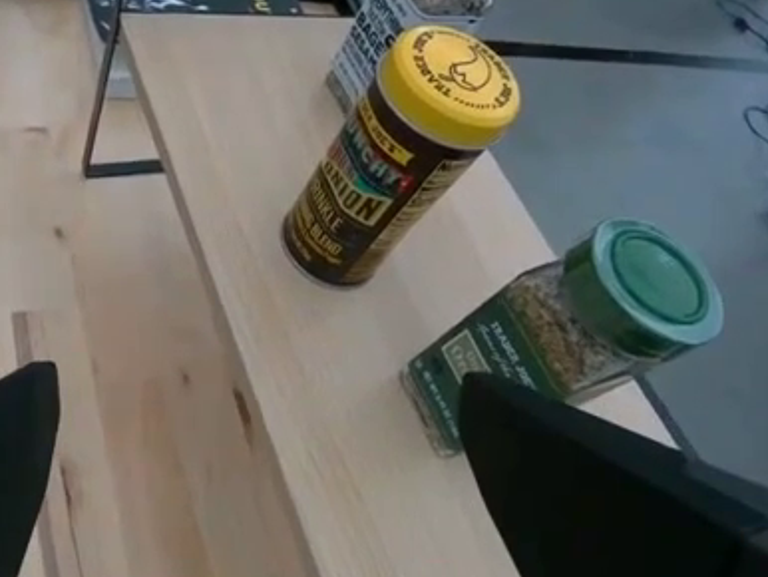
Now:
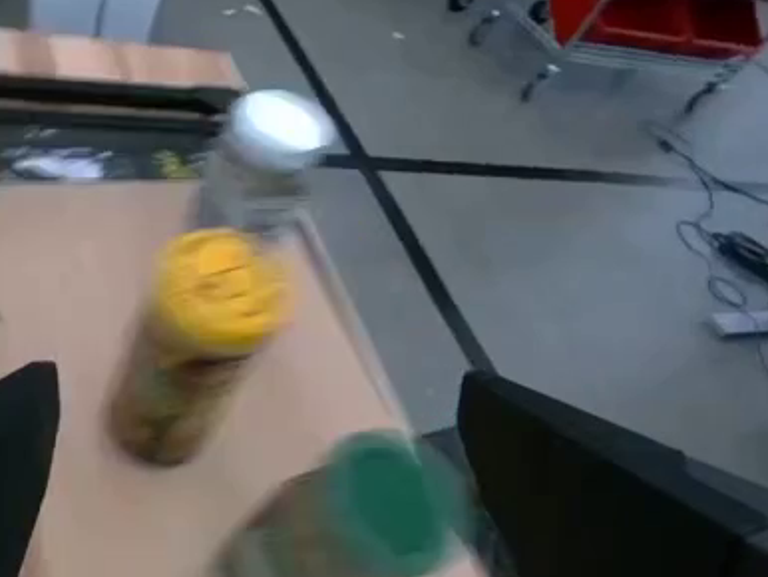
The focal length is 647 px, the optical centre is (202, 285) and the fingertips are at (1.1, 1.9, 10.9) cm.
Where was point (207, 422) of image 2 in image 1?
[394, 240]
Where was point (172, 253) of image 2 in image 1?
[403, 46]
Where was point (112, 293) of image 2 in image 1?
[266, 123]
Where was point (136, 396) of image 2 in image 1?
[335, 206]
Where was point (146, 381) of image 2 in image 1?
[351, 184]
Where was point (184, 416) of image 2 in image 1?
[379, 228]
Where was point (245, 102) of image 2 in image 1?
out of view
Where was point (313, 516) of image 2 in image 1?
[559, 296]
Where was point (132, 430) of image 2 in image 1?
[320, 245]
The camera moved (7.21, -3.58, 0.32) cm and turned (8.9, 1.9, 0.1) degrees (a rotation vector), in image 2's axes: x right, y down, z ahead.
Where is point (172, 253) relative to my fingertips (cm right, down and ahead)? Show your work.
Same point in image 1: (403, 46)
Lens distortion: small
Corrected for the turn = (403, 46) rotated by (-8.9, -1.9, -0.1) degrees = (371, 156)
Parallax in x = 371 − 172 = 199 px
Pixels from centre = 371 − 202 = 169 px
Depth = (focal length × move right − pixels from centre × move ahead) ÷ parallax = (647 × 7.21 − 169 × 0.32) ÷ 199 = (4664.87 − 54.08) ÷ 199 = 4610.79 ÷ 199 = 23.2 cm
Right of the camera = (x − centre x) × depth ÷ focal length = (172 − 202) × 23.2 ÷ 647 = -1.1 cm
Down from the camera = (y − centre y) × depth ÷ focal length = (253 − 285) × 23.2 ÷ 647 = -1.1 cm
Offset = (right, down, depth) − fingertips = (-1.1, -1.1, 23.2) − (1.1, 1.9, 10.9) = (-2.2, -3.0, 12.3) cm
If I closed now, would that point be between the fingertips? no
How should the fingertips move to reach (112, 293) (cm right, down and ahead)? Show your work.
Same point in image 1: (266, 123)
Lens distortion: small
Corrected for the turn = (266, 123) rotated by (-8.9, -1.9, -0.1) degrees = (243, 227)
Parallax in x = 243 − 112 = 131 px
Pixels from centre = 243 − 202 = 41 px
Depth = (focal length × move right − pixels from centre × move ahead) ÷ parallax = (647 × 7.21 − 41 × 0.32) ÷ 131 = (4664.87 − 13.12) ÷ 131 = 4651.75 ÷ 131 = 35.5 cm
Right of the camera = (x − centre x) × depth ÷ focal length = (112 − 202) × 35.5 ÷ 647 = -4.9 cm
Down from the camera = (y − centre y) × depth ÷ focal length = (293 − 285) × 35.5 ÷ 647 = 0.4 cm
Offset = (right, down, depth) − fingertips = (-4.9, 0.4, 35.5) − (1.1, 1.9, 10.9) = (-6.0, -1.5, 24.6) cm
If I closed now, would that point be between the fingertips? no
